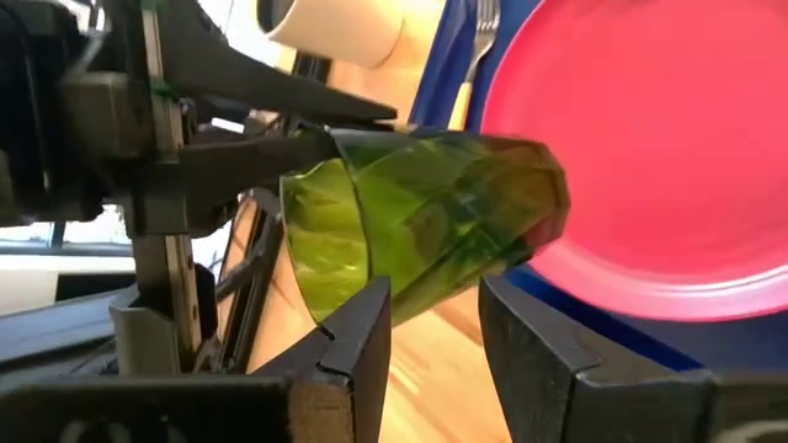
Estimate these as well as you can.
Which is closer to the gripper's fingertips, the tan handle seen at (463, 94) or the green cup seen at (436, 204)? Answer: The green cup
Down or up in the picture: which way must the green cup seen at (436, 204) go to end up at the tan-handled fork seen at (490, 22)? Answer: Up
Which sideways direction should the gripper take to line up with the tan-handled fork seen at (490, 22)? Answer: Right
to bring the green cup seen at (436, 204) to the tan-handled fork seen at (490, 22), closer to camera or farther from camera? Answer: Farther
